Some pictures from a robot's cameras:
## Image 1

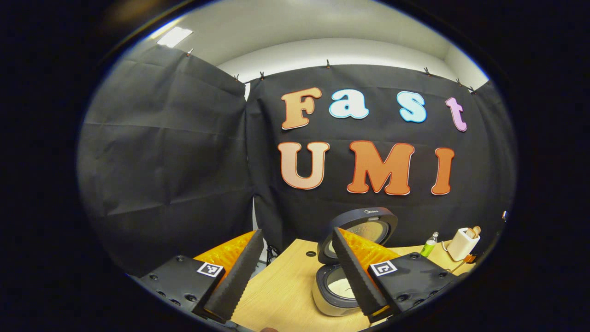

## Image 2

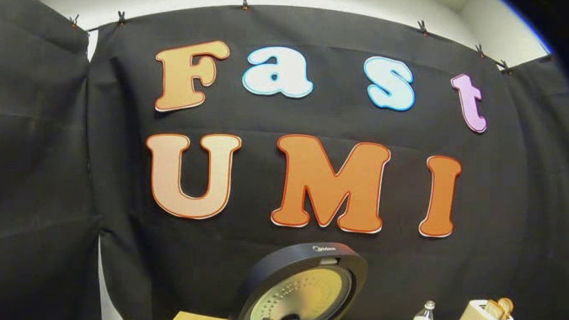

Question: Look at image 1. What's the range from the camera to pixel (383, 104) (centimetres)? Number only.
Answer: 66.3

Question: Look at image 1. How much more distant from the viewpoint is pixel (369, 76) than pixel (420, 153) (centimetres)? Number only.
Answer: 9.8

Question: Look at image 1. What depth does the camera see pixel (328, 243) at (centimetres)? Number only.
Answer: 32.3

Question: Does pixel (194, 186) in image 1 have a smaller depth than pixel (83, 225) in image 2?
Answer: Yes

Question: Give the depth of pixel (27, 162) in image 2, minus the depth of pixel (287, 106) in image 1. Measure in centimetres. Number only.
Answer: -39.0

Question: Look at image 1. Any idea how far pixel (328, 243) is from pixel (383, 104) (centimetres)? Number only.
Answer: 83.0

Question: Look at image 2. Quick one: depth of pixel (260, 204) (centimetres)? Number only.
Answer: 80.1

